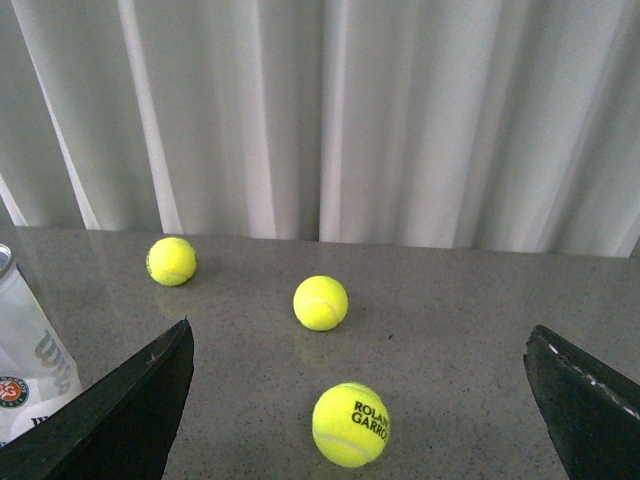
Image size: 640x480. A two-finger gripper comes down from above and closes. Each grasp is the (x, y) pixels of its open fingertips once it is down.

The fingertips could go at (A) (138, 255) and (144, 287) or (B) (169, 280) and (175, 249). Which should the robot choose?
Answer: B

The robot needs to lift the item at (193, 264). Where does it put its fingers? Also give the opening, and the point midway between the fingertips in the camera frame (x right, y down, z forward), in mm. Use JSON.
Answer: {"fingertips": [[145, 262], [200, 261]], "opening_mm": 78, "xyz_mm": [-212, 25, 571]}

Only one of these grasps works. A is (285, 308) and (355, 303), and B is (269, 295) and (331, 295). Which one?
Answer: A

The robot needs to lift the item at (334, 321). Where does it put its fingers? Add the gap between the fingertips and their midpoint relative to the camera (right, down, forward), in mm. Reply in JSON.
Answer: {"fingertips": [[288, 305], [352, 306]], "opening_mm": 78, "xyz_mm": [0, 76, 492]}

